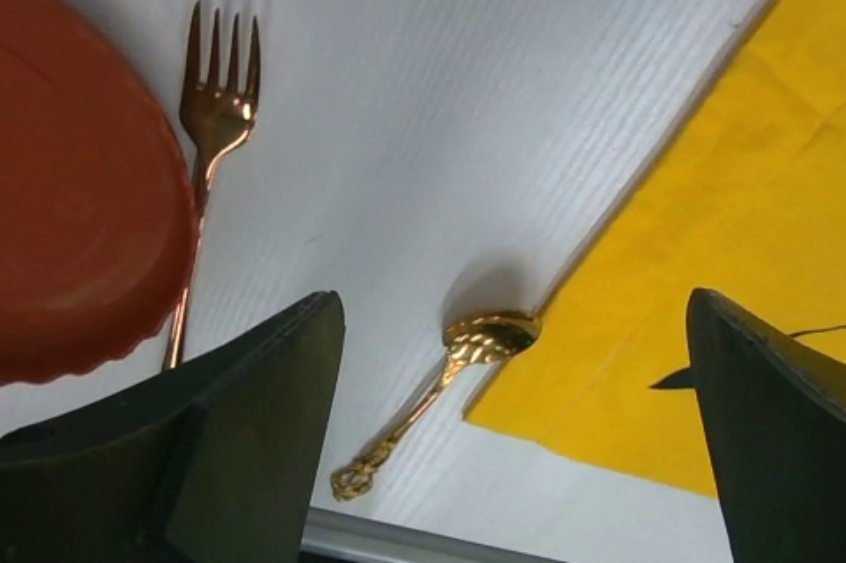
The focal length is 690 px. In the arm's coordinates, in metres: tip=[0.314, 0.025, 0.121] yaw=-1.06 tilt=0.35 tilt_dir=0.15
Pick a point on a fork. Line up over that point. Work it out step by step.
Fork: at (220, 88)
Spot straight below the gripper: (476, 120)
Offset right in the image: about -0.083 m
Offset up in the image: about 0.016 m
Image right, in the arm's axes = (cos(yaw), sin(yaw)) = (cos(-1.06), sin(-1.06)) = (0.489, -0.872)
Image up, in the arm's axes = (-sin(yaw), cos(yaw)) = (0.872, 0.489)
Move = offset right * image right + offset up * image up = -0.083 * (0.489, -0.872) + 0.016 * (0.872, 0.489) = (-0.027, 0.080) m
Goal = tip + move = (0.314, 0.025) + (-0.027, 0.080) = (0.287, 0.105) m
Distance to move = sqrt((-0.027)^2 + 0.080^2) = 0.084 m
Already lined up (within 0.02 m)? 0.084 >= 0.02, so no
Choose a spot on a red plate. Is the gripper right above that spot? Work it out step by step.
Red plate: at (43, 240)
Spot straight below the gripper: (476, 120)
Offset right in the image: about -0.159 m
Offset up in the image: about -0.038 m
Image right, in the arm's axes = (cos(yaw), sin(yaw)) = (cos(-1.06), sin(-1.06)) = (0.489, -0.872)
Image up, in the arm's axes = (-sin(yaw), cos(yaw)) = (0.872, 0.489)
Move = offset right * image right + offset up * image up = -0.159 * (0.489, -0.872) + (-0.038) * (0.872, 0.489) = (-0.111, 0.120) m
Goal = tip + move = (0.314, 0.025) + (-0.111, 0.120) = (0.203, 0.145) m
Distance to move = sqrt((-0.111)^2 + 0.120^2) = 0.163 m
Lined up (within 0.02 m)? 0.163 >= 0.02, so no
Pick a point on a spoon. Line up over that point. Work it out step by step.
Spoon: at (449, 365)
Spot straight below the gripper: (476, 120)
Offset right in the image: about -0.015 m
Offset up in the image: about -0.115 m
Image right, in the arm's axes = (cos(yaw), sin(yaw)) = (cos(-1.06), sin(-1.06)) = (0.489, -0.872)
Image up, in the arm's axes = (-sin(yaw), cos(yaw)) = (0.872, 0.489)
Move = offset right * image right + offset up * image up = -0.015 * (0.489, -0.872) + (-0.115) * (0.872, 0.489) = (-0.108, -0.043) m
Goal = tip + move = (0.314, 0.025) + (-0.108, -0.043) = (0.206, -0.018) m
Distance to move = sqrt((-0.108)^2 + (-0.043)^2) = 0.116 m
Already lined up (within 0.02 m)? 0.116 >= 0.02, so no
